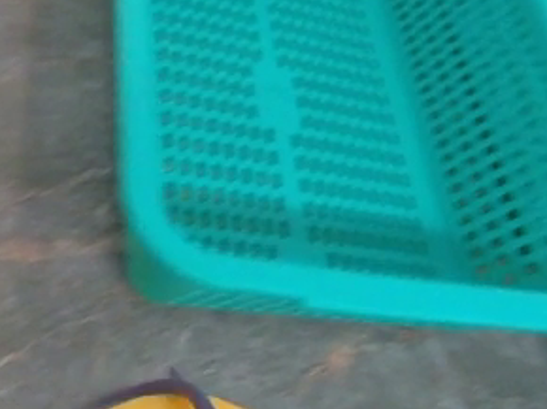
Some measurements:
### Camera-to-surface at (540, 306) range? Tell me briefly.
306 mm from the camera.

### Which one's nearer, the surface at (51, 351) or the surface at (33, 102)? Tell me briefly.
The nearer one is the surface at (51, 351).

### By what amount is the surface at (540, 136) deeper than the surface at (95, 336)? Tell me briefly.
The gap is 96 mm.

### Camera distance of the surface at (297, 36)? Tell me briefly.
The camera is 482 mm from the surface at (297, 36).

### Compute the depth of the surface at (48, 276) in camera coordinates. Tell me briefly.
Approximately 326 mm.

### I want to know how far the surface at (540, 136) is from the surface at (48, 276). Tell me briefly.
Around 269 mm.

